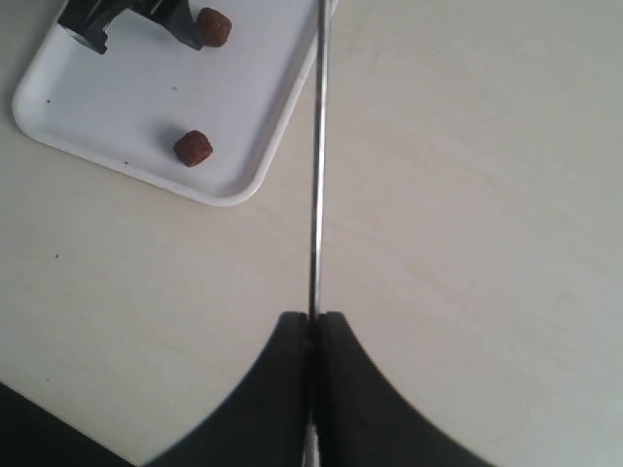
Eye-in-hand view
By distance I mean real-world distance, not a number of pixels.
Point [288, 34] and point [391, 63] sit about 8.2 cm from each other.
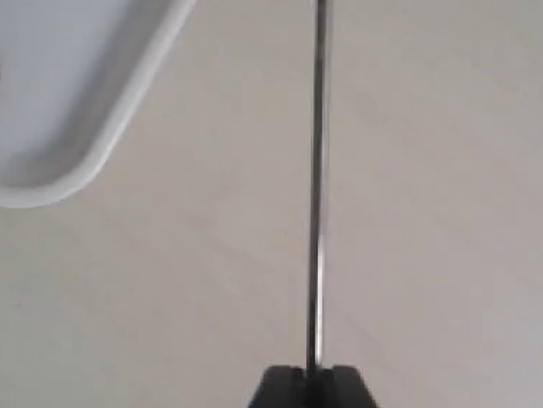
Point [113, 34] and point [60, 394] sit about 12.7 cm from each other.
